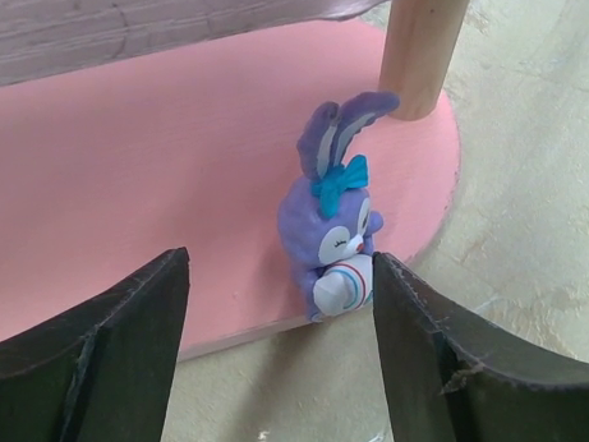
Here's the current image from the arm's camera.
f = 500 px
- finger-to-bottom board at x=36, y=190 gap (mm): 142
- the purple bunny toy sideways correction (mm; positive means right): 15
